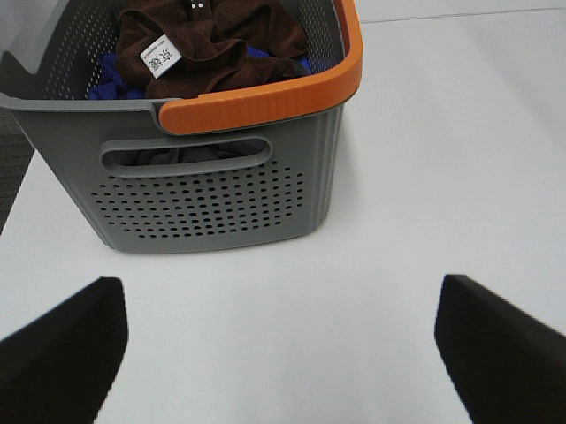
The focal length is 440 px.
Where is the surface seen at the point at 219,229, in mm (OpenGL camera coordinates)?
(-55, -33, -391)

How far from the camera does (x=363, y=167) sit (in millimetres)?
498

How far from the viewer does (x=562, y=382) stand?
73mm

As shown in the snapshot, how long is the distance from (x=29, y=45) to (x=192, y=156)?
1.238 feet

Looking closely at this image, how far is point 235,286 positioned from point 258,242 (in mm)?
47

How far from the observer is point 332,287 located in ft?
1.314

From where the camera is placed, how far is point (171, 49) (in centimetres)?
39.7

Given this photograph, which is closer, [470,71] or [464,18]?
[470,71]

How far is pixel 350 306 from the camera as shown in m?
0.388

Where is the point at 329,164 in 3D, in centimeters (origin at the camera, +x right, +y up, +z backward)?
(4.0, 2.3, -36.4)

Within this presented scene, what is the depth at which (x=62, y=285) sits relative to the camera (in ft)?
1.345

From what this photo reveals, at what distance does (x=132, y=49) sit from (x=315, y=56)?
20.0 cm

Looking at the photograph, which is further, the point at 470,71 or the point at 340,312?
the point at 470,71

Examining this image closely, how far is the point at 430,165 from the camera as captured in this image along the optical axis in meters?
0.496

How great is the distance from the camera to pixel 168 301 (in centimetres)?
39.6

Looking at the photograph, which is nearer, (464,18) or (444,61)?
(444,61)

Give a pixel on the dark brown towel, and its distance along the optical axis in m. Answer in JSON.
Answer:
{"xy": [217, 44], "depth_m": 0.437}

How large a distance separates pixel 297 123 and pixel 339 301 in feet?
0.574
